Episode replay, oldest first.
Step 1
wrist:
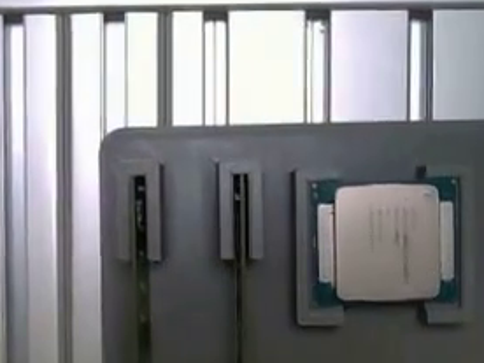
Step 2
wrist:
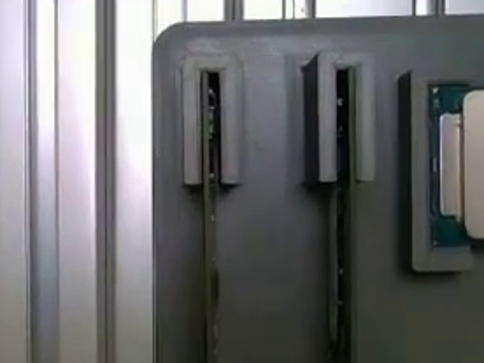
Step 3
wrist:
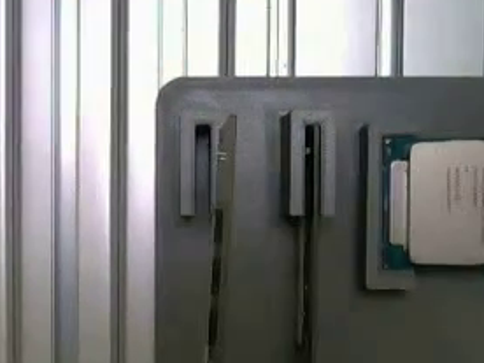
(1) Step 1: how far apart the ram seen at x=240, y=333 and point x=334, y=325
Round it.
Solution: 0.04 metres
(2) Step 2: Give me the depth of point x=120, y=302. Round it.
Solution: 0.21 metres
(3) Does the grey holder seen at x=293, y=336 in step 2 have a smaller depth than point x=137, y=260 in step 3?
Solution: yes
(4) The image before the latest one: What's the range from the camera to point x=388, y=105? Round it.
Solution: 0.21 metres
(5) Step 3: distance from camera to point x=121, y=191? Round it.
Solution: 0.26 metres
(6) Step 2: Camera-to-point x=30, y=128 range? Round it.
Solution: 0.21 metres
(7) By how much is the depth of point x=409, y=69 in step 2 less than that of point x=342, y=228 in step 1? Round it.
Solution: 0.04 metres
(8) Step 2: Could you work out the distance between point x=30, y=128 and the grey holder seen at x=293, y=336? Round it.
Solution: 0.10 metres
